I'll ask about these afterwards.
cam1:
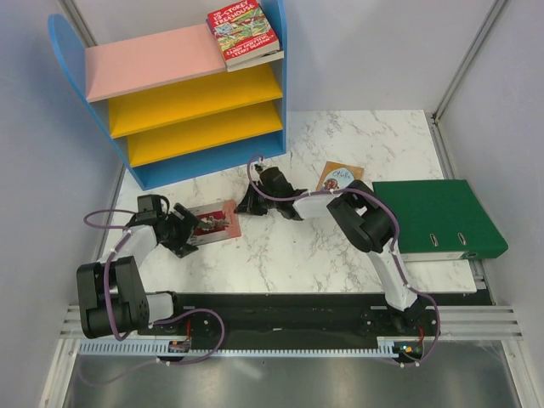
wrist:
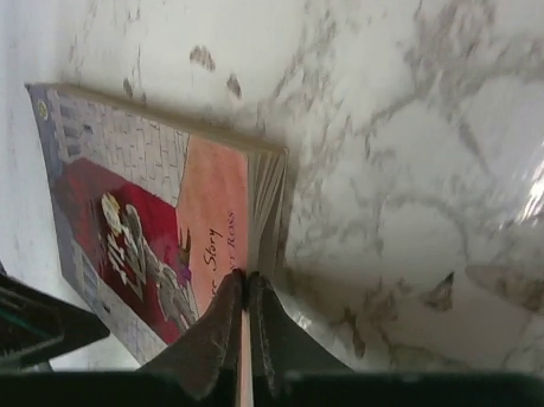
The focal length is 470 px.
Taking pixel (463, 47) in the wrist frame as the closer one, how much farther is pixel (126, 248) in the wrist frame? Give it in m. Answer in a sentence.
Pixel (126, 248) in the wrist frame is 0.116 metres farther back.
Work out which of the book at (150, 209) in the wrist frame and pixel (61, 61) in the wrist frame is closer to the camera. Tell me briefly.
Should be the book at (150, 209) in the wrist frame.
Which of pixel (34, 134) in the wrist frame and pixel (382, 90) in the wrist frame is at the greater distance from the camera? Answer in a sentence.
That would be pixel (34, 134) in the wrist frame.
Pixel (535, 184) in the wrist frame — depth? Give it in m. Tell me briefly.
Looks like 0.091 metres.
